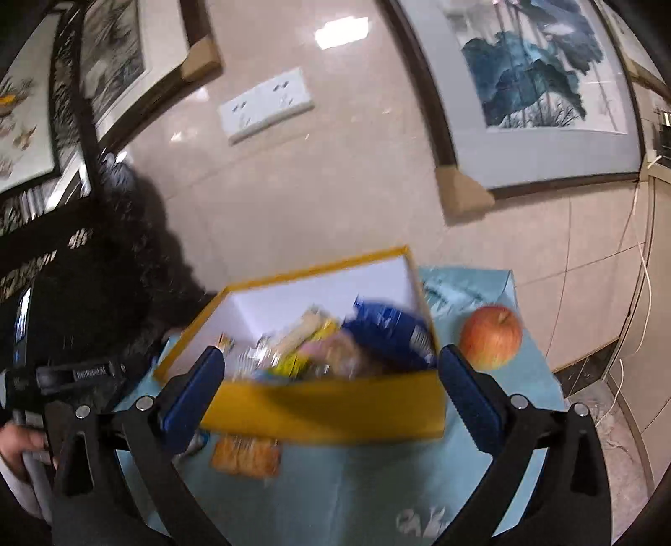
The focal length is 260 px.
Query: How far does the camera sit from the spot at pixel [342, 215] (mm)? Number only.
Result: 453
Query: Locate the box and estimate the distance from the camera (mm).
Result: [328, 409], 189 mm
